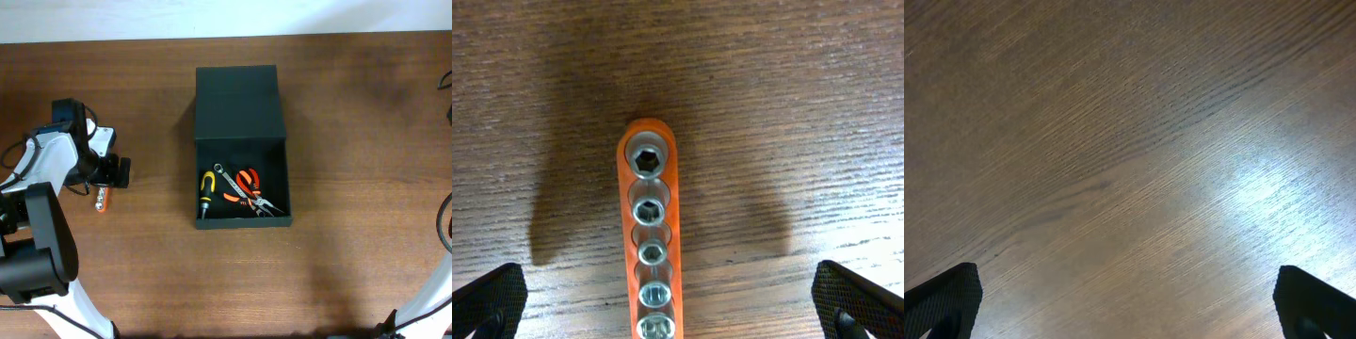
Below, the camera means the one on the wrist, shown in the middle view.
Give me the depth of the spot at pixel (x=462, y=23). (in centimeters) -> 7.8 cm
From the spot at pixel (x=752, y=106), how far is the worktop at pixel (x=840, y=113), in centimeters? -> 2.7 cm
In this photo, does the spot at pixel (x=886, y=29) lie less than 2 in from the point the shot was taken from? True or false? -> False
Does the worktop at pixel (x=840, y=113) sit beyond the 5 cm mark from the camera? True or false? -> True
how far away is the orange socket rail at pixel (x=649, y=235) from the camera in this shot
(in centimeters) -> 8.1 cm
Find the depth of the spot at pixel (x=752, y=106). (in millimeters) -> 90 mm
